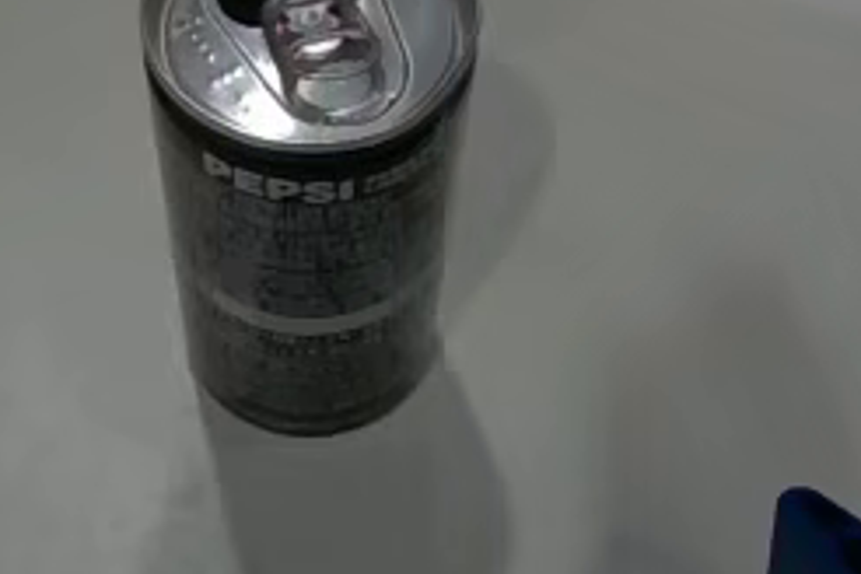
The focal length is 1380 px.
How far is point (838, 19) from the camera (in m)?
0.346
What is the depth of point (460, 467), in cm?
27.8
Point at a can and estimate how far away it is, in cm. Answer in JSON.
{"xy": [309, 96], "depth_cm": 20.6}
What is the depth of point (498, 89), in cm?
33.5
